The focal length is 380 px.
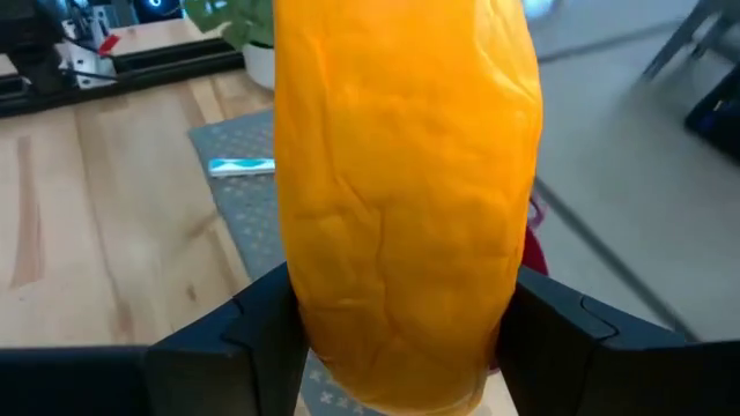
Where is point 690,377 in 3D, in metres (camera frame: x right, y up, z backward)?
(0.037, -0.020, -0.043)

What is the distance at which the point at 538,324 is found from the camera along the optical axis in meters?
0.073

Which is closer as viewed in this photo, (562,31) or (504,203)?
(504,203)

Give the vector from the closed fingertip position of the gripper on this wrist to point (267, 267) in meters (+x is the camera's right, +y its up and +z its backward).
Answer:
(-0.089, -0.030, -0.188)

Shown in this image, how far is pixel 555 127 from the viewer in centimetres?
200.7

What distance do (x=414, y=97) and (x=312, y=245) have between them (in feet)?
0.110

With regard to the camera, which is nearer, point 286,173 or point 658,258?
point 286,173

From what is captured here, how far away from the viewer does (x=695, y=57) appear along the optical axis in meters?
2.560

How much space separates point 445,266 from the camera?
2.81 inches

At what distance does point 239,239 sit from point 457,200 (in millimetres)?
270

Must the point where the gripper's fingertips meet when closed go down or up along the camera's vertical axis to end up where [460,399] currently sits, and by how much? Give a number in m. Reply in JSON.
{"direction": "down", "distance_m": 0.026}

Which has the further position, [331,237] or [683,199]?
[683,199]

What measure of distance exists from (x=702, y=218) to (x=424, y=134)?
2274 millimetres

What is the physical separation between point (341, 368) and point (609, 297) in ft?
5.522

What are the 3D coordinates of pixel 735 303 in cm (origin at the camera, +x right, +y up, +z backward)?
(146.2, -38.6, -148.2)

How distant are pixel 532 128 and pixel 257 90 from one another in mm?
618

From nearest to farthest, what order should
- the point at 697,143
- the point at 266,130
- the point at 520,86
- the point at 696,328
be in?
the point at 520,86
the point at 266,130
the point at 696,328
the point at 697,143

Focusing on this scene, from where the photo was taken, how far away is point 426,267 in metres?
0.072

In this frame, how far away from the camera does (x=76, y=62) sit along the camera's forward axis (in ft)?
1.840

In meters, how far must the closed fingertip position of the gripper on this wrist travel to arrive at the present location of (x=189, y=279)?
0.382

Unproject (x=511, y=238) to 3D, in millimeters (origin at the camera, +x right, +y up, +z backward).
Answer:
(28, -6, -72)

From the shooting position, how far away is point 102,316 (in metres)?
0.387

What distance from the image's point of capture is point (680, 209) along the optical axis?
175.2cm

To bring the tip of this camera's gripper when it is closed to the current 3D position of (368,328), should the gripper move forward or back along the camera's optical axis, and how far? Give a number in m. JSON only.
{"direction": "back", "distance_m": 0.031}

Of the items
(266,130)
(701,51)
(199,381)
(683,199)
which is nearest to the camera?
(199,381)

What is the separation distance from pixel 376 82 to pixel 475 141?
2.0 centimetres

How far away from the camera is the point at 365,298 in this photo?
0.075m
